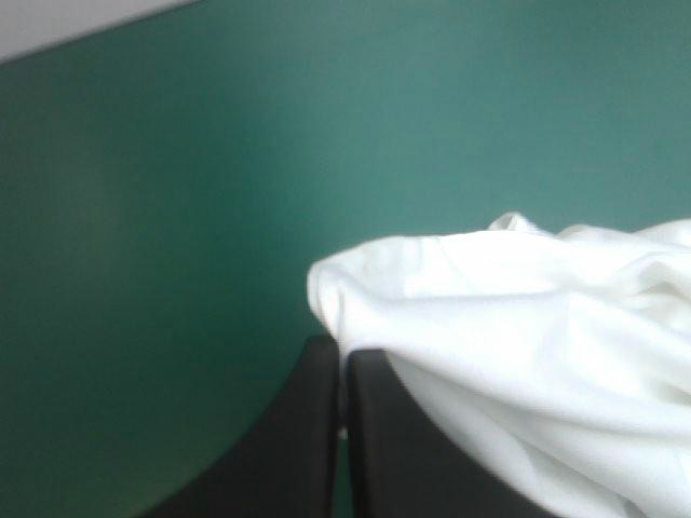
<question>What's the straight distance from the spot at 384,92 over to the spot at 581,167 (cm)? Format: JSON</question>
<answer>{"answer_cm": 10.6}</answer>
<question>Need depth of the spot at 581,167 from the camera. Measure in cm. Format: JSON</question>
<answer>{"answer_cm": 26.6}</answer>
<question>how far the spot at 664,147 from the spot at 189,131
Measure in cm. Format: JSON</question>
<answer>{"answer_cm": 24.2}</answer>
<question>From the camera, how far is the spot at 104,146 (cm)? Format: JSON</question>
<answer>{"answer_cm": 29.2}</answer>
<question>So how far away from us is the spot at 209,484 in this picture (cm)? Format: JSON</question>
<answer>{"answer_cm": 6.5}</answer>
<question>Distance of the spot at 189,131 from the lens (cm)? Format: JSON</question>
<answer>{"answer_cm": 28.9}</answer>
